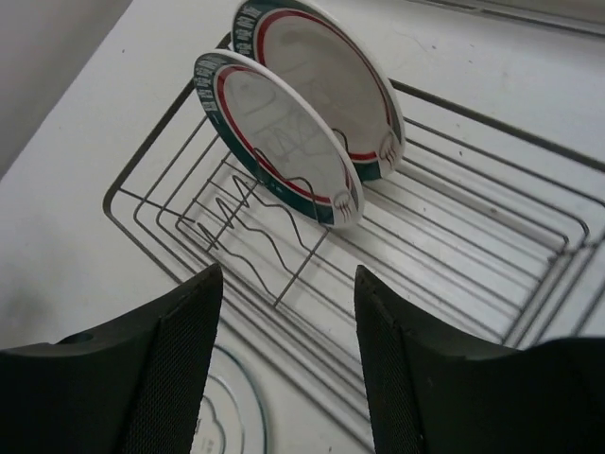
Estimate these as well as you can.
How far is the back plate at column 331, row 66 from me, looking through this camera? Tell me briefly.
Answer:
The depth is 32.0 cm.
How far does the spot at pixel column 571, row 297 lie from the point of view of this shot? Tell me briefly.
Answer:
About 32.6 cm from the camera.
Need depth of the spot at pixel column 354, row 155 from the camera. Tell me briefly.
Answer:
That's 38.1 cm.
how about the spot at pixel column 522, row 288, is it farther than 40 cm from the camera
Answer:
No.
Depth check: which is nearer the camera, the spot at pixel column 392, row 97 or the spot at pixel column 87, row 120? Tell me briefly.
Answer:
Going with the spot at pixel column 392, row 97.
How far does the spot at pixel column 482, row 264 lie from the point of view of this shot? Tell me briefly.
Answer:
Somewhere near 35.7 cm.
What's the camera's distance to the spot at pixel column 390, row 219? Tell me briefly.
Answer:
Depth: 39.9 cm.
